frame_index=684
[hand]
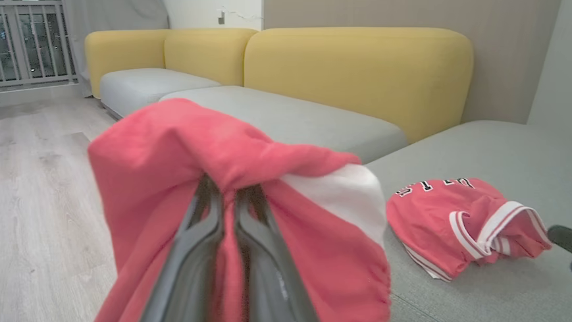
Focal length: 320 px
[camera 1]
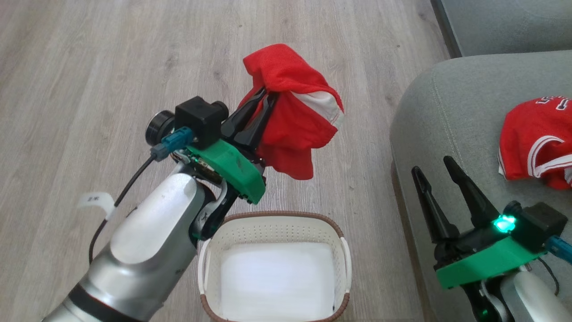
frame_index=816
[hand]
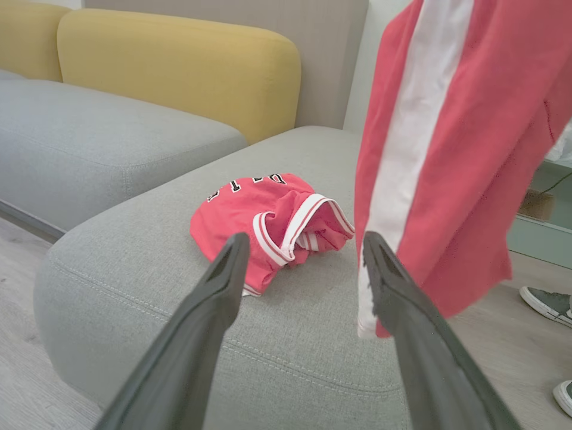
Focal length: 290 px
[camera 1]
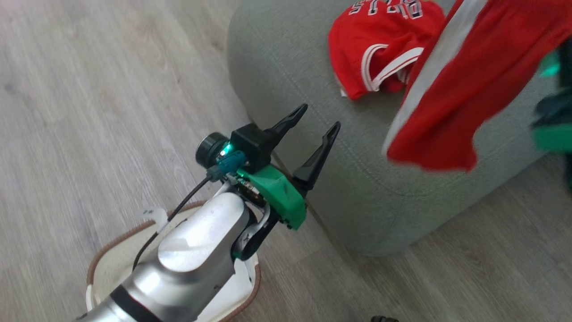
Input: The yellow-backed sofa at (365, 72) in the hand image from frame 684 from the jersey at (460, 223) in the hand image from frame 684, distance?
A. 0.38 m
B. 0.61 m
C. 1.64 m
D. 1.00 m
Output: D
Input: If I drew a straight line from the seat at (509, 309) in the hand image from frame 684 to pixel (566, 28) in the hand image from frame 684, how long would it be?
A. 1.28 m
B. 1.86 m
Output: A
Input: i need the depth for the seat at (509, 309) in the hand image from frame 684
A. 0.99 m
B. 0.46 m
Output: B
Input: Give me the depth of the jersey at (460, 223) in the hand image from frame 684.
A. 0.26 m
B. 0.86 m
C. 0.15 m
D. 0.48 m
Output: D
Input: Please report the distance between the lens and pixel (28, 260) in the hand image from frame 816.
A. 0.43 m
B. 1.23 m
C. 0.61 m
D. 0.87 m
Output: D
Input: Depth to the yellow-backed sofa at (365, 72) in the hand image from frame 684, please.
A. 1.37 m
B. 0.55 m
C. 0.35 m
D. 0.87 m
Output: A
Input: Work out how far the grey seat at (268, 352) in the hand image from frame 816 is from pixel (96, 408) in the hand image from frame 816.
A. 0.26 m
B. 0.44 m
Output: B
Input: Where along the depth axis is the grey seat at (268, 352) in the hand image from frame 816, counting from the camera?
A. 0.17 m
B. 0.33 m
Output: B
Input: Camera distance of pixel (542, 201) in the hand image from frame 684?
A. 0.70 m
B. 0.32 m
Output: A
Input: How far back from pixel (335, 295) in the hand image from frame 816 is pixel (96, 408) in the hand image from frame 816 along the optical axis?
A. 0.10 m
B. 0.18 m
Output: B
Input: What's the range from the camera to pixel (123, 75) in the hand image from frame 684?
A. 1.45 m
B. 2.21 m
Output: B
